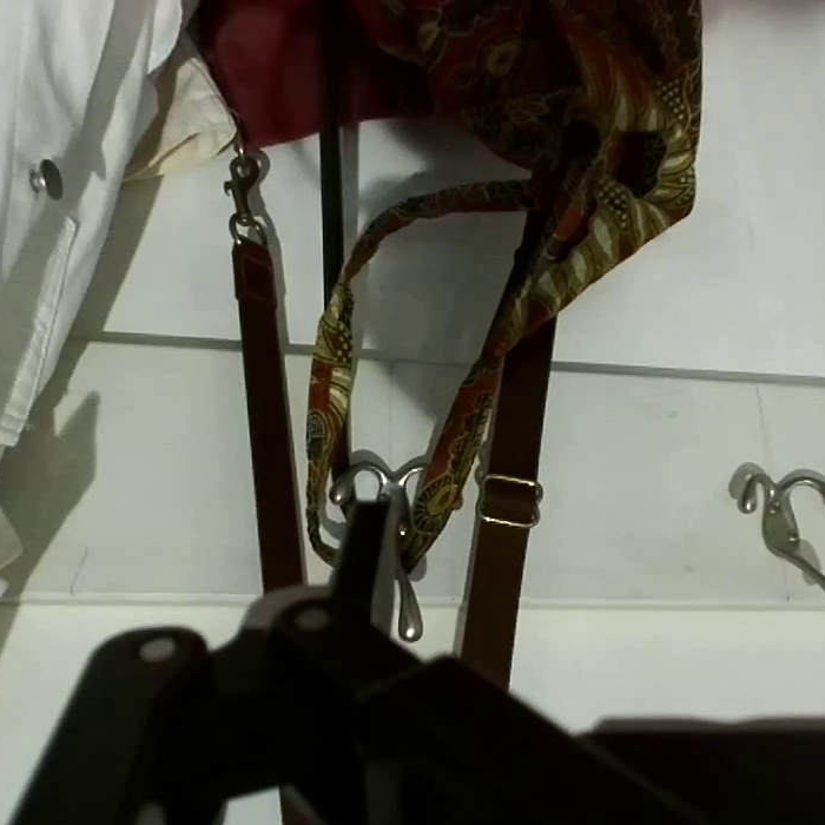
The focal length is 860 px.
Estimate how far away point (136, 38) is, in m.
0.44
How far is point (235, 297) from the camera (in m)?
0.49
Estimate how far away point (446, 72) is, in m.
0.44
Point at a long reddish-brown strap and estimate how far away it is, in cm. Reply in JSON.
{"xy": [514, 472], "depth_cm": 44.3}
